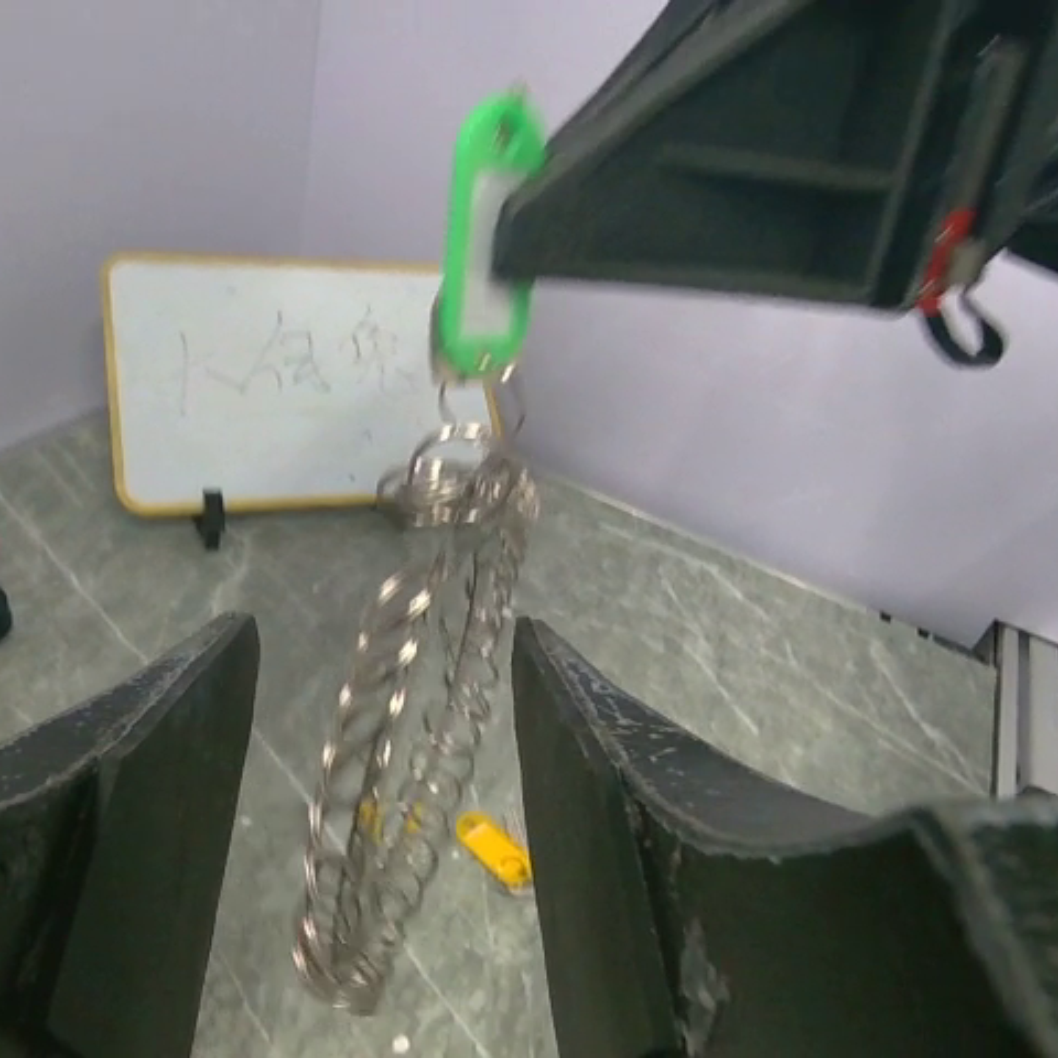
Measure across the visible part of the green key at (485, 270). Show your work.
Actual size ≈ 4.9 cm
Edge pixels: (475, 376), (503, 93)
Apparent size = √((503 - 475)² + (376 - 93)²) = 284 px
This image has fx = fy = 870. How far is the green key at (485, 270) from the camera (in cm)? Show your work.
Distance = focal length × actual size / apparent size = 870 × 4.9 / 284 = 15.0 cm
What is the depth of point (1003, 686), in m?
0.621
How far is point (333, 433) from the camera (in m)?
0.658
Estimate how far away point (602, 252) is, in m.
0.162
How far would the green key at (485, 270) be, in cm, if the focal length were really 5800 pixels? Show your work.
Distance = focal length × actual size / apparent size = 5800 × 4.9 / 284 = 100.1 cm
